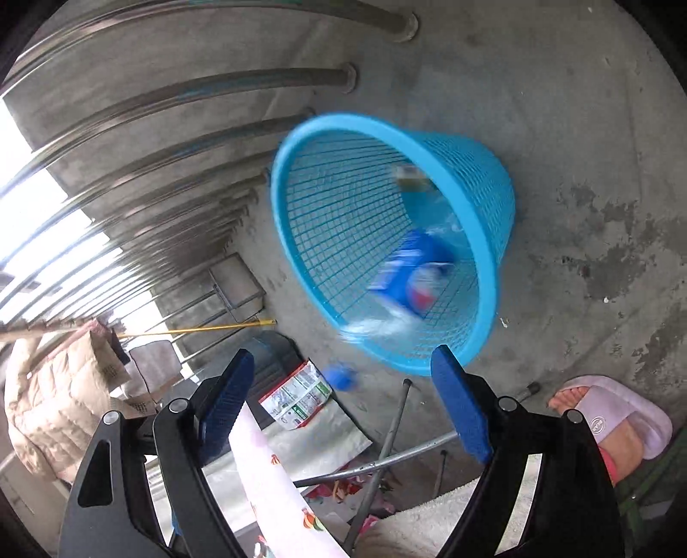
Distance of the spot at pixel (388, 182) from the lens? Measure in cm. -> 30.0 cm
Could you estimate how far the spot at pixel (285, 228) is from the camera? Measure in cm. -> 26.8 cm
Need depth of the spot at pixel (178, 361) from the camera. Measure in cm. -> 126.7 cm
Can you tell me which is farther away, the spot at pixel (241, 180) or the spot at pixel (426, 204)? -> the spot at pixel (241, 180)
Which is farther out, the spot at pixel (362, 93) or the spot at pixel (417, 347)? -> the spot at pixel (362, 93)
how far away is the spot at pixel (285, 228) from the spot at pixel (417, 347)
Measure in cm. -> 18.4 cm
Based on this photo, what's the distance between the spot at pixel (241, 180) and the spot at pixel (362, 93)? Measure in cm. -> 45.4 cm
